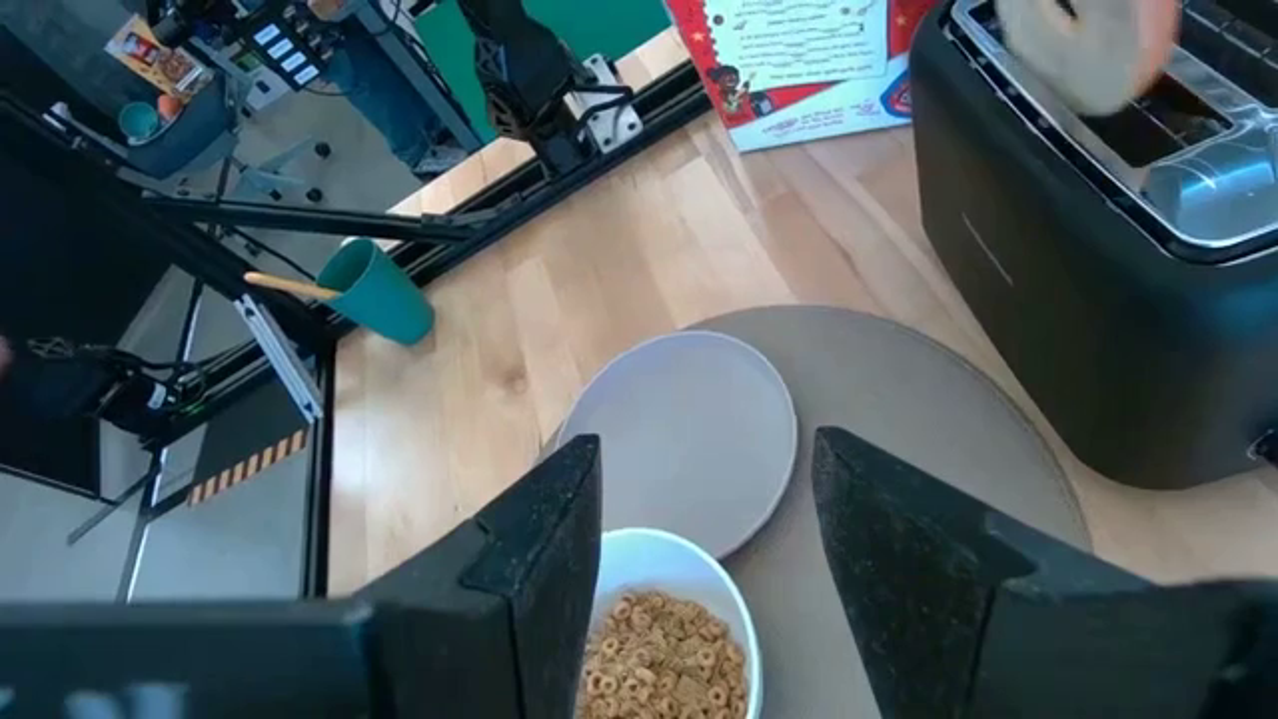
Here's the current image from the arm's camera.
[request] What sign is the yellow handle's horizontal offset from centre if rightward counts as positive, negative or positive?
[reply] negative
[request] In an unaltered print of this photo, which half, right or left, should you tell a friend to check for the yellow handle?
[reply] left
